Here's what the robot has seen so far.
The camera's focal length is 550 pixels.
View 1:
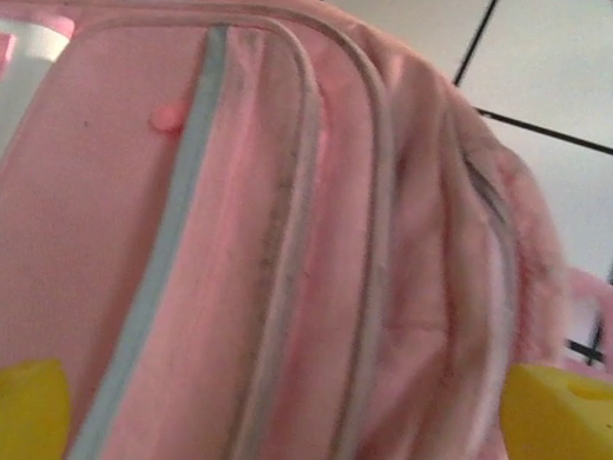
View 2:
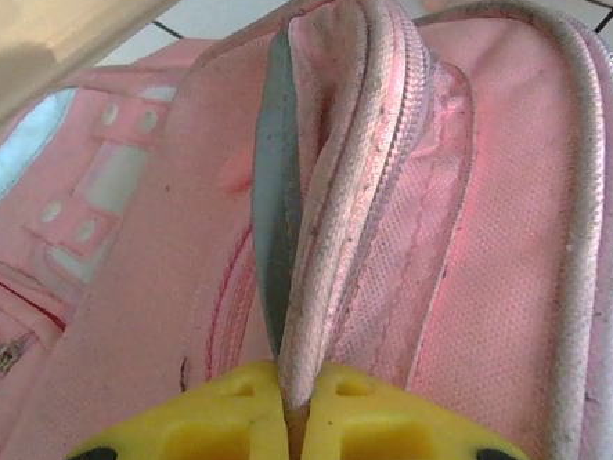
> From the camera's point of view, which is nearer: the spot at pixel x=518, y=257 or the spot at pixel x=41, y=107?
spot at pixel x=518, y=257
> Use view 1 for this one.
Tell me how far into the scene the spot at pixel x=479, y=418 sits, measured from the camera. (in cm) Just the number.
17.0
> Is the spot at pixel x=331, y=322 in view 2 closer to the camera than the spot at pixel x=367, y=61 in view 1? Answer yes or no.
Yes
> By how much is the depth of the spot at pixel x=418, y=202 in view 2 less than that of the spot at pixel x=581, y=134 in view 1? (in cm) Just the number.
17.4
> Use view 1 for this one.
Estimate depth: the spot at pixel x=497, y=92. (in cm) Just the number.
29.6
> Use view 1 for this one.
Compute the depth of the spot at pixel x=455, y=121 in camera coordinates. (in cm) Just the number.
22.0
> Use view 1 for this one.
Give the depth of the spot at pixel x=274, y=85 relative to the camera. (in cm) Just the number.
20.9
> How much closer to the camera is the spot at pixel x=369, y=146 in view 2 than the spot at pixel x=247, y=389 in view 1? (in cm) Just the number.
8.5
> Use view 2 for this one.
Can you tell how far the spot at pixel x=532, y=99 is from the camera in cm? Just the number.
11.1
